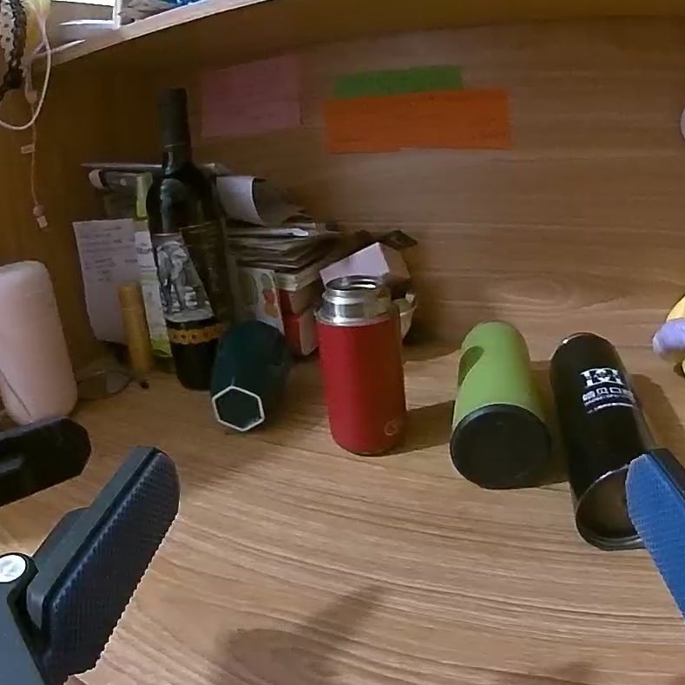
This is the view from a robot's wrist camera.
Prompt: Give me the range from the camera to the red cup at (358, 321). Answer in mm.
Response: It's roughly 368 mm from the lens.

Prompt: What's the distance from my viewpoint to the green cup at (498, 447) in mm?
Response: I'd estimate 337 mm.

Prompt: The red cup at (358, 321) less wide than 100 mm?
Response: yes

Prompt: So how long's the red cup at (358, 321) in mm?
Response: Around 134 mm, longest side.

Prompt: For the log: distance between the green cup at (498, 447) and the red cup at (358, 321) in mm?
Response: I get 127 mm.

